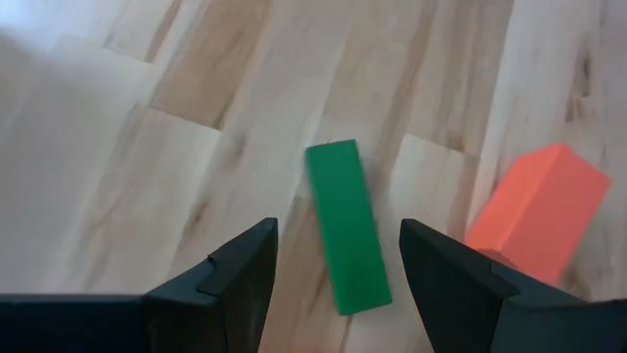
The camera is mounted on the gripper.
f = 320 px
Q1. Is the green block located at (349, 227) narrower than a width of 6 cm? True or false?
A1. true

Q2. To end up at the green block located at (349, 227), should the coral block located at (534, 212) be nudged left or right?
A2. left

